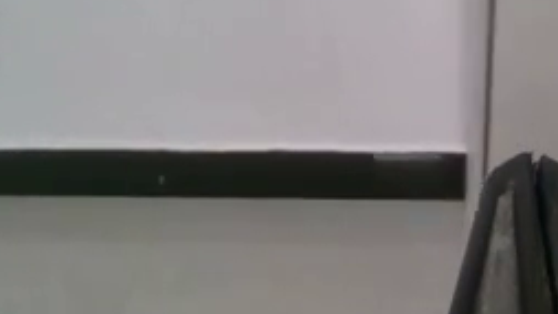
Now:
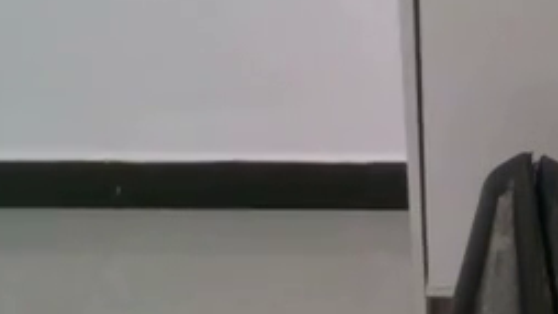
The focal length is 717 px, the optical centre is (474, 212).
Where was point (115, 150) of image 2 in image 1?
[162, 139]
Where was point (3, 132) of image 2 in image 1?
[52, 121]
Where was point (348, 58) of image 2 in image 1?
[395, 49]
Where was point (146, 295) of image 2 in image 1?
[194, 281]
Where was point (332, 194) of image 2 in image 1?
[374, 183]
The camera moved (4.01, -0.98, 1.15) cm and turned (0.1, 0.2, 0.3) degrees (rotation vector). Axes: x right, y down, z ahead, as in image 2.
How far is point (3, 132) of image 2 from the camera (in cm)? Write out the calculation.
Match in image 1: (52, 121)
Lens distortion: too large to triangulate
Estimated depth ≈ 70.1 cm
